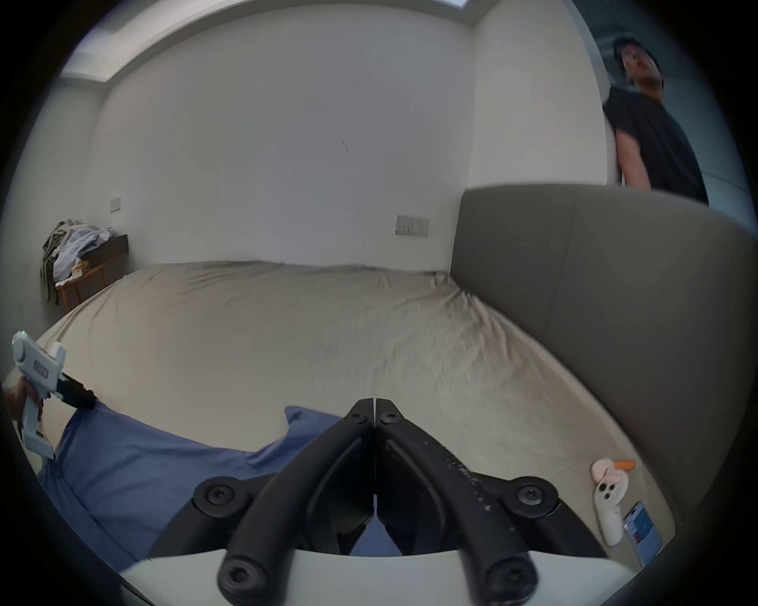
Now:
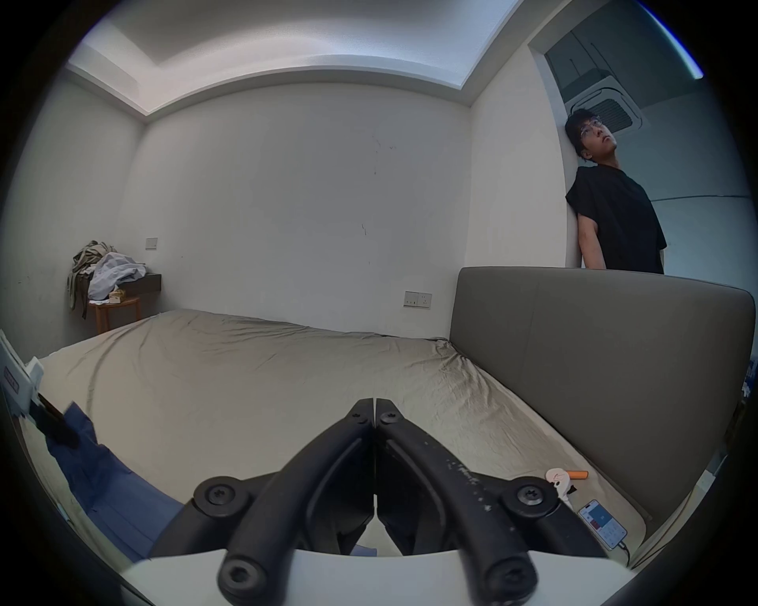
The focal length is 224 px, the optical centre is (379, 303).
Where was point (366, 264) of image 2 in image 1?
[349, 184]
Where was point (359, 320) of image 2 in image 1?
[342, 251]
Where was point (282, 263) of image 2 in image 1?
[248, 193]
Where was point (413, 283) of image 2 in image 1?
[407, 206]
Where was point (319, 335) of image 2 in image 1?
[294, 272]
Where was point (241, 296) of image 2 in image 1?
[207, 238]
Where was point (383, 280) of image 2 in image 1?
[370, 203]
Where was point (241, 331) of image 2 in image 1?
[204, 277]
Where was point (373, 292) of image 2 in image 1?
[358, 217]
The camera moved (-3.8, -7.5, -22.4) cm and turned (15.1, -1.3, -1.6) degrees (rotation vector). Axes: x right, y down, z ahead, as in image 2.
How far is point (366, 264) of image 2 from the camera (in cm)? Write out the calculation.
In image 1: (349, 184)
Lens distortion: too large to triangulate
Depth by eye ≈ 136.8 cm
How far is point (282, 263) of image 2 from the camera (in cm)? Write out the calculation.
In image 1: (248, 193)
Lens distortion: too large to triangulate
Depth by eye ≈ 132.0 cm
